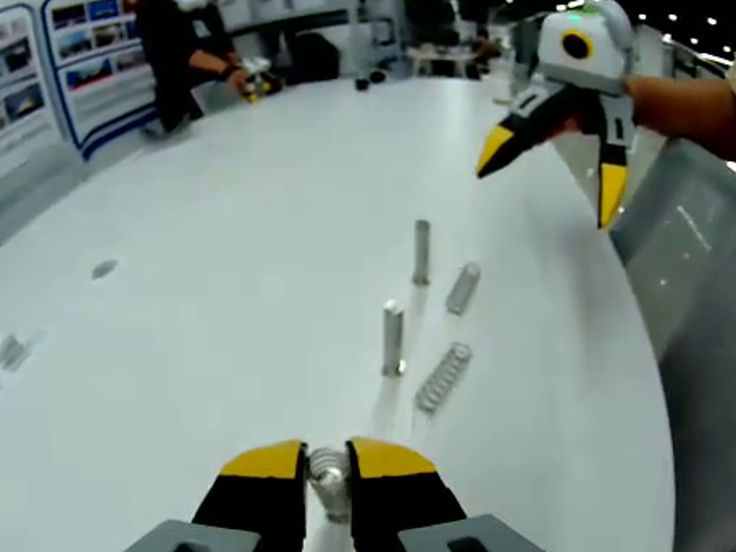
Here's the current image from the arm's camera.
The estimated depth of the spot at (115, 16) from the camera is 131 cm.
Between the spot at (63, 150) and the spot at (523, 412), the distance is 116 cm.
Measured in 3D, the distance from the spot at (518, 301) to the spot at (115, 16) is 270 cm.
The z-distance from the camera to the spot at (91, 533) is 11 cm.
